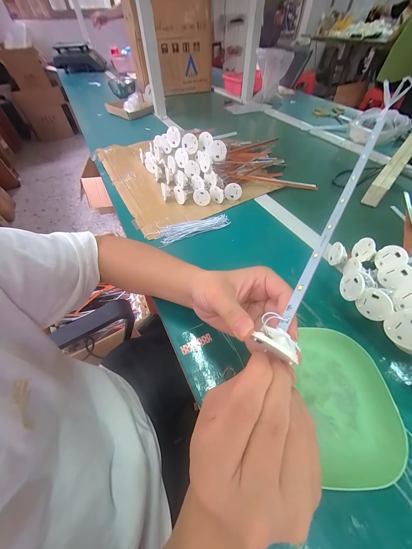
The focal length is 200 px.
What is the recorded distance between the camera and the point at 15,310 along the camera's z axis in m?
0.226

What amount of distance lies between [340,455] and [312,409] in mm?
41

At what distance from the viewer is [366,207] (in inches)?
19.06

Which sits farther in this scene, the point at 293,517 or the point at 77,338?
the point at 77,338

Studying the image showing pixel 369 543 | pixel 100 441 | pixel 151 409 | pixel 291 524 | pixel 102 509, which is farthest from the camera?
pixel 151 409

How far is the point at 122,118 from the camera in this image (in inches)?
34.65

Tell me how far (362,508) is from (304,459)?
15.5 centimetres

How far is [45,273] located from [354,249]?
0.453m

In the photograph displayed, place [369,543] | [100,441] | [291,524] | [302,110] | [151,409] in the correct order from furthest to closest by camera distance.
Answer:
[302,110], [151,409], [100,441], [369,543], [291,524]

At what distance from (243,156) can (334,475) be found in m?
0.608

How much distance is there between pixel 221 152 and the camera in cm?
43.7

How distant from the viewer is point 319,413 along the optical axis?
0.732ft

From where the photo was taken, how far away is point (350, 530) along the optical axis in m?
0.175

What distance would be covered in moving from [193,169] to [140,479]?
1.884 feet

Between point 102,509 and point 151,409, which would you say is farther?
point 151,409

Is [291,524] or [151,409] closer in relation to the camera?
[291,524]

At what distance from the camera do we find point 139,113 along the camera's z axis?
871 mm

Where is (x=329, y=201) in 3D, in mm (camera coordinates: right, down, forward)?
(333, -196, 533)

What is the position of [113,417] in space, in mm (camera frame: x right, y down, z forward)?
(-155, 239, 332)

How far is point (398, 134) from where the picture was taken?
0.666m

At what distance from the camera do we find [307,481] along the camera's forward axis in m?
0.110

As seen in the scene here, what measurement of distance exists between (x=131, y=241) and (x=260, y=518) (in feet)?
1.020

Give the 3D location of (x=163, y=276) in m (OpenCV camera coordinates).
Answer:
(-0.055, 0.002, 0.255)
